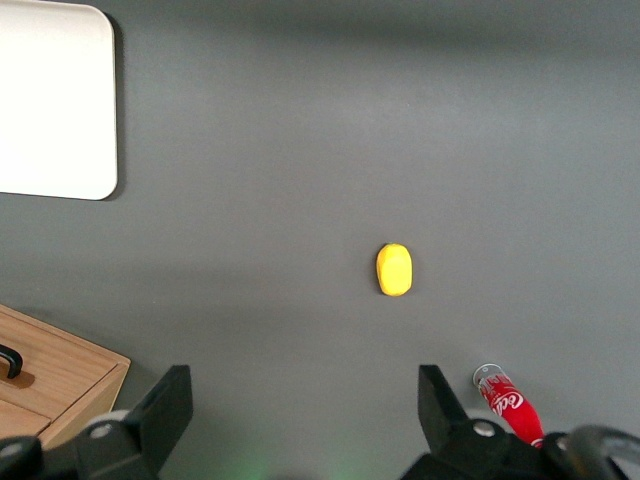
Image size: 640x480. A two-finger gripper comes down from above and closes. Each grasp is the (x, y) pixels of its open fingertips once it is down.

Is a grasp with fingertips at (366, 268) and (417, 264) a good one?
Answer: Yes

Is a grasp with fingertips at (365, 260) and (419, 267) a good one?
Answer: Yes

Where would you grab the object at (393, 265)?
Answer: [[369, 268], [414, 266]]

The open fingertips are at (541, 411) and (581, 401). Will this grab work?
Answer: No

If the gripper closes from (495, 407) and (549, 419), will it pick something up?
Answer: Yes

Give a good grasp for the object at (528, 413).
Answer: [[507, 433], [529, 394]]

